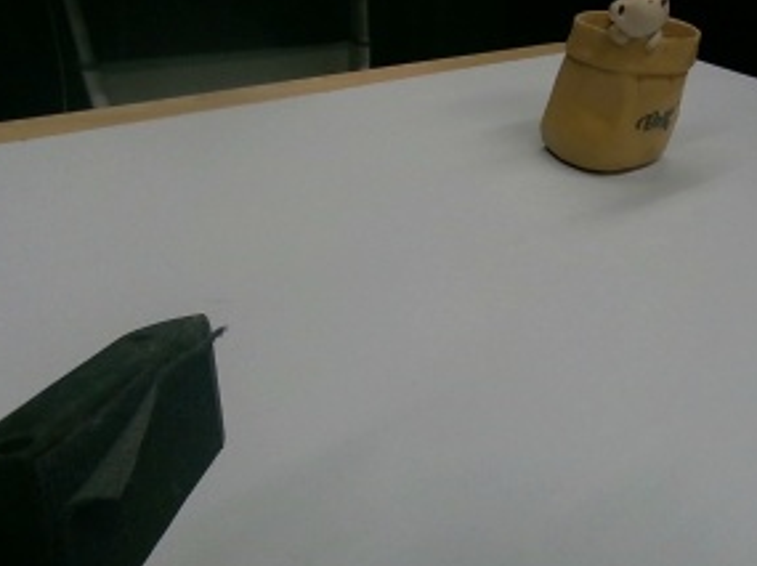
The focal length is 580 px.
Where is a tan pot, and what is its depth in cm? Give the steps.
Pixel: (609, 118)
Endpoints: (593, 169), (635, 40)
Size in the image = sqrt((635 - 593)^2 + (169 - 40)^2) = 136 px
Physical size ≈ 7.2 cm
Depth = focal length * physical size / size in the image = 580 * 7.2 / 136 = 30.7 cm
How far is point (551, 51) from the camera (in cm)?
65.5
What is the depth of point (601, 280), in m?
0.26
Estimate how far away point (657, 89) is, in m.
0.32
